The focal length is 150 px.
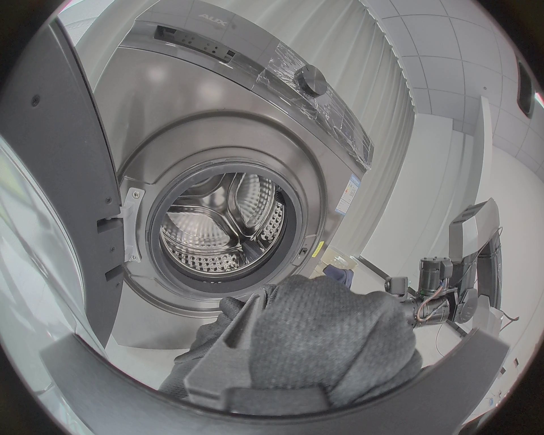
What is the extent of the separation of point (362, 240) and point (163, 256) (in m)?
2.399

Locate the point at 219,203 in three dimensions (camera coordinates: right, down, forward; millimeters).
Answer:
(-187, -49, 514)

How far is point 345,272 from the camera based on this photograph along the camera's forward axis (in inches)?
25.34

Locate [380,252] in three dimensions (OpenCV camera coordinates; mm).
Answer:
(1655, 528, 1886)

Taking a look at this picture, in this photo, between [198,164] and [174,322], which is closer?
[198,164]

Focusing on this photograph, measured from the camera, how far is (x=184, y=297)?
0.275 m

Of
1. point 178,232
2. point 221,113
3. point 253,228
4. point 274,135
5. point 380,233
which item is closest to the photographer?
point 221,113

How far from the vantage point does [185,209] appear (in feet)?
1.568

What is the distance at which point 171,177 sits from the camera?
0.182 metres

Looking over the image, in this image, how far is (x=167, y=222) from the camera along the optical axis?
45.8 centimetres

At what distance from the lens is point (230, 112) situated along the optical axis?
176 millimetres

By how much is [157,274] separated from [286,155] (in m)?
0.331

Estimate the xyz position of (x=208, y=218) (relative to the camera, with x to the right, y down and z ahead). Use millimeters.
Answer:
(-235, 4, 523)

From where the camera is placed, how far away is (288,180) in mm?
275

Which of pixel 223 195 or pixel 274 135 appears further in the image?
pixel 223 195

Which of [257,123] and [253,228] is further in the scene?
[253,228]

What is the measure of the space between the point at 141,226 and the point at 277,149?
0.256 meters

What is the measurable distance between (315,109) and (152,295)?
19.11 inches

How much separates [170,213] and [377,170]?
78.18 inches

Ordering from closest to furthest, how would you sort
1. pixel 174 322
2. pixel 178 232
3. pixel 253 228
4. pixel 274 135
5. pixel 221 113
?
1. pixel 221 113
2. pixel 274 135
3. pixel 174 322
4. pixel 178 232
5. pixel 253 228

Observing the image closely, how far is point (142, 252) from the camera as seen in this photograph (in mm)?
197

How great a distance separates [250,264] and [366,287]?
1682mm

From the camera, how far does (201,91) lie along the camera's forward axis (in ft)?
0.476
